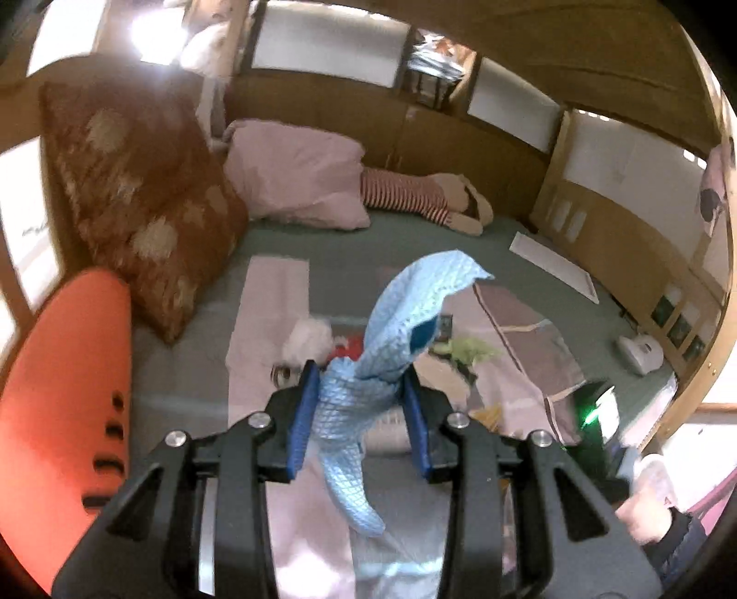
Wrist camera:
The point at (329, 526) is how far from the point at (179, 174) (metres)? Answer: 0.568
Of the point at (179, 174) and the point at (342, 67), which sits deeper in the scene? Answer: point at (342, 67)
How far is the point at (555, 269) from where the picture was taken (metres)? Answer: 1.045
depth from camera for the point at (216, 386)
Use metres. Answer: 0.332
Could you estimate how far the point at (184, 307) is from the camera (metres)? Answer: 0.380
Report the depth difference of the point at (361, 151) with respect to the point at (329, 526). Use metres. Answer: 0.758
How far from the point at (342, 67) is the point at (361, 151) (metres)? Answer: 0.557
